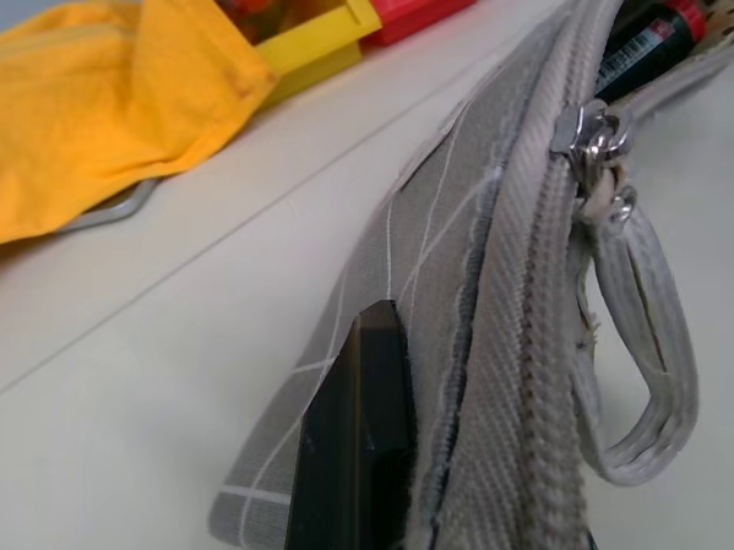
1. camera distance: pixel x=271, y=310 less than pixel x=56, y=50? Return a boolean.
True
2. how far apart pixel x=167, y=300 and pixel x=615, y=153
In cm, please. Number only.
20.2
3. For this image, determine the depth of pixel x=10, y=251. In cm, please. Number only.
30.9
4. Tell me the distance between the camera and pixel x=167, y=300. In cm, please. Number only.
22.2
